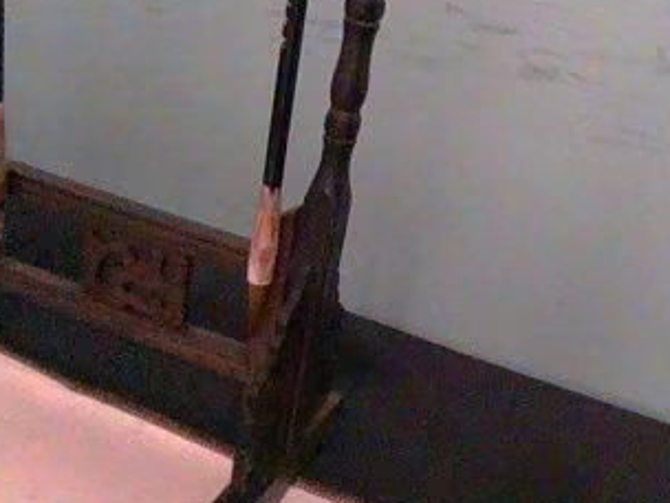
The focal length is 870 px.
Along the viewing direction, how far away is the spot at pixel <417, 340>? Around 50.0 cm.
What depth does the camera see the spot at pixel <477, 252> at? That's 47.9 cm.
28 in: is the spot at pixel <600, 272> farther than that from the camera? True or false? false
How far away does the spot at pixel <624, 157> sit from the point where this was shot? Approximately 42.5 cm.
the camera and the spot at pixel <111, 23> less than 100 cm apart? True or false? true
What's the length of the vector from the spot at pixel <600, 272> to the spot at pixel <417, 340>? It's about 11.3 cm.
